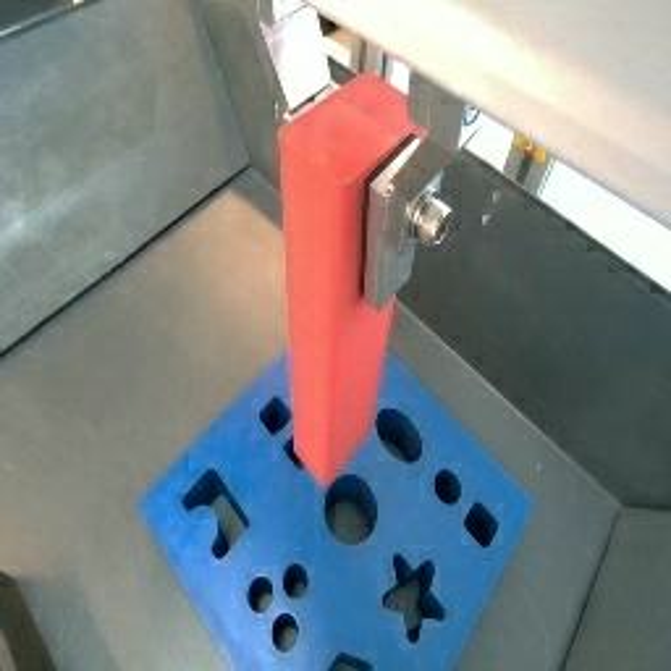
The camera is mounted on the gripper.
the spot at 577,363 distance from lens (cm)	37.4
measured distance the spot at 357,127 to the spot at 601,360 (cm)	34.0
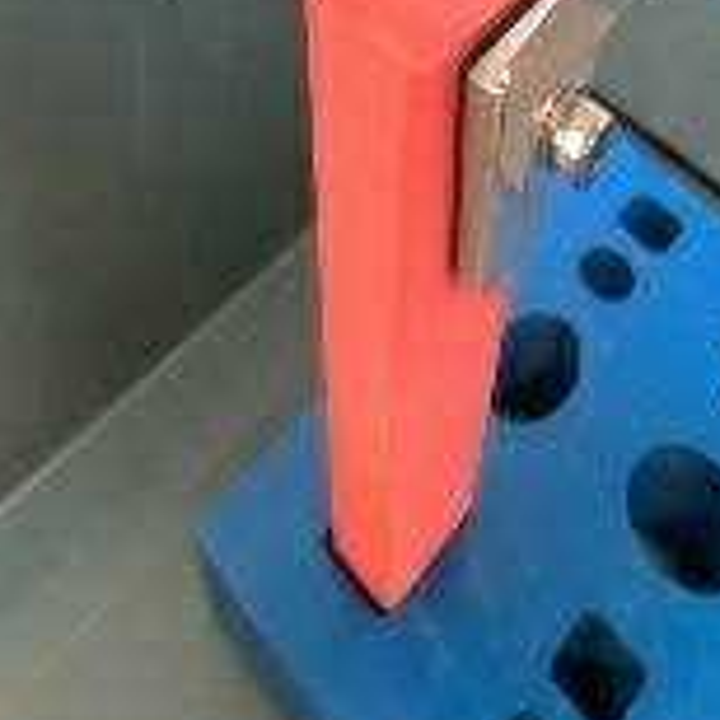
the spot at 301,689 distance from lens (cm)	21.3
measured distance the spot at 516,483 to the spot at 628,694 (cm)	6.0
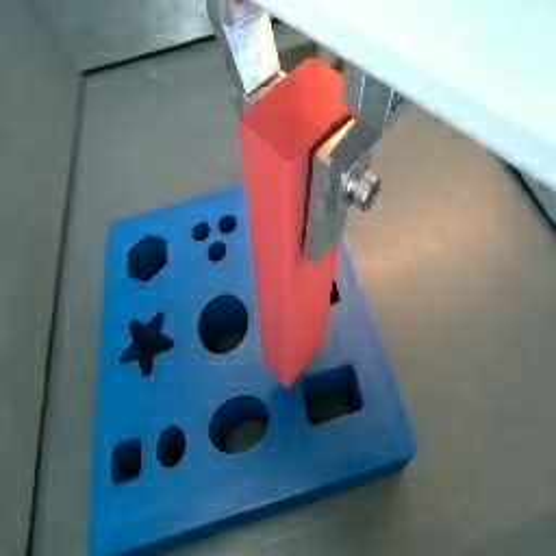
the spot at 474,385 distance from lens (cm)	29.9
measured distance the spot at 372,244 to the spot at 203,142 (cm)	25.5
